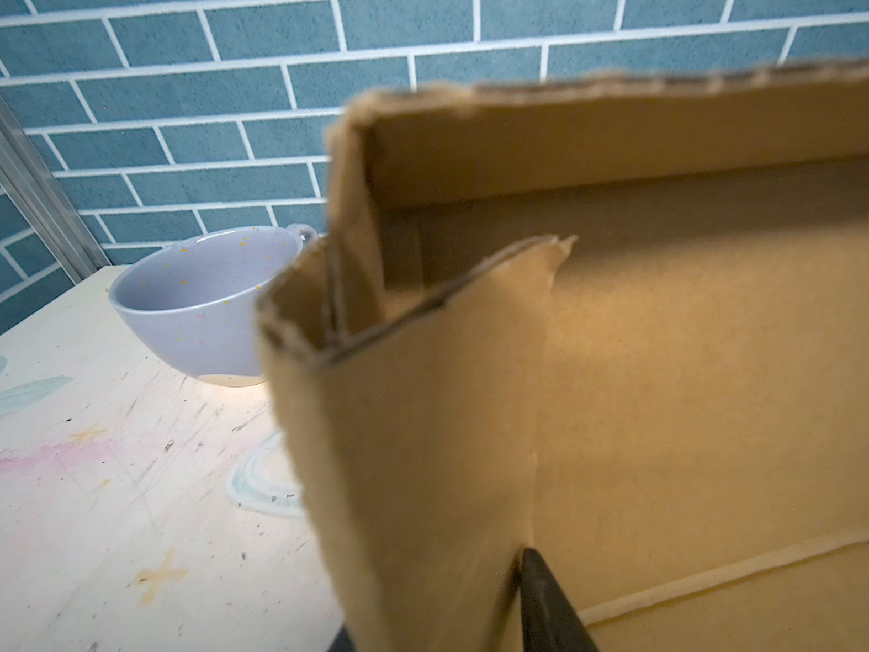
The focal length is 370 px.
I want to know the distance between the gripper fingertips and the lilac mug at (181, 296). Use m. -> 0.306 m, roughly.
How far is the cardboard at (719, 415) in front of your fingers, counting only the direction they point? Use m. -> I'd say 0.025 m.
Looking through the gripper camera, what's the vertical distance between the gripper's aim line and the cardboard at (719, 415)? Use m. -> Offset is 0.022 m up.
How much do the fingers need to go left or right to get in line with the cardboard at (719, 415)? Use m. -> 0.076 m right, roughly.
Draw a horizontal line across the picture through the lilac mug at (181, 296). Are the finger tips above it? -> No.
